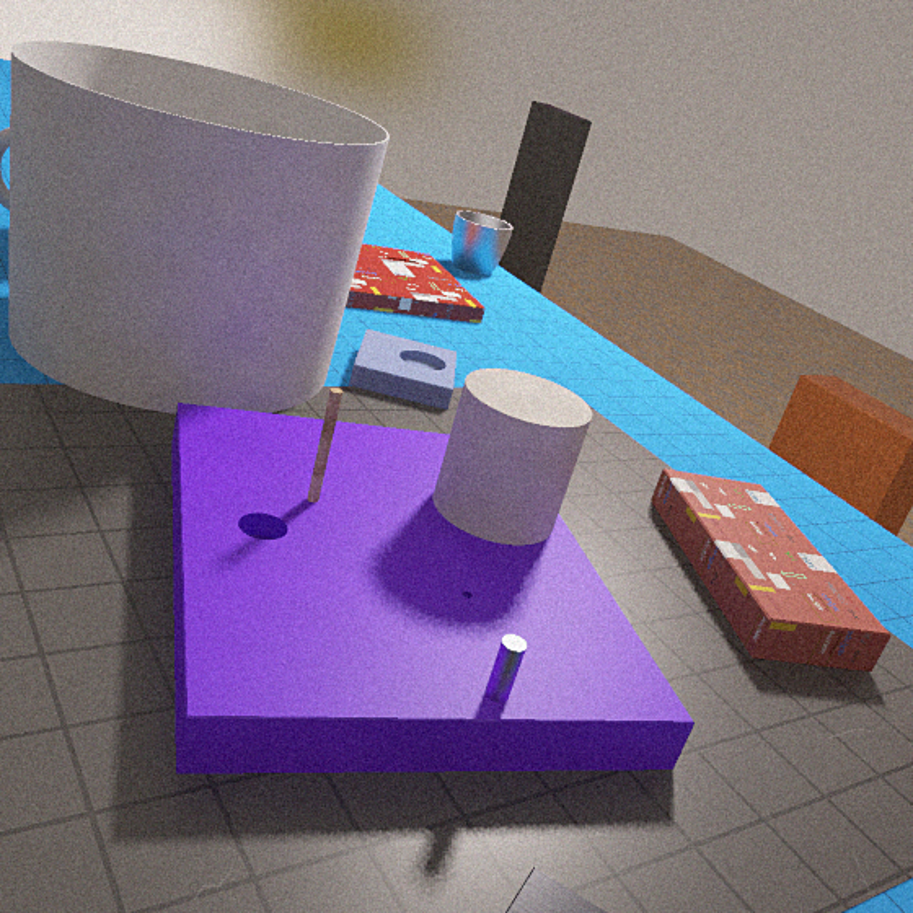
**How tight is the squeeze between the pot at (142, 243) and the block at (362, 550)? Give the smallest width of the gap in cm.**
3.0

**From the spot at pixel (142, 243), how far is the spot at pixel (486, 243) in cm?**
43.4

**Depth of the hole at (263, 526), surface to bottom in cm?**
1.0

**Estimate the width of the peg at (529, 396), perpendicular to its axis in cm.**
5.3

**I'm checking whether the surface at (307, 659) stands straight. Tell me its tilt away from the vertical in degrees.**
90

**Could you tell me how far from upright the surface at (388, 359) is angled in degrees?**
90

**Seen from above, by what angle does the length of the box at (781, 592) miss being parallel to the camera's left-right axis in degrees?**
81

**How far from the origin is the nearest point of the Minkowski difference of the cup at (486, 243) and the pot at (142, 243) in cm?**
26.1

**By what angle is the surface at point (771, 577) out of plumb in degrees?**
90

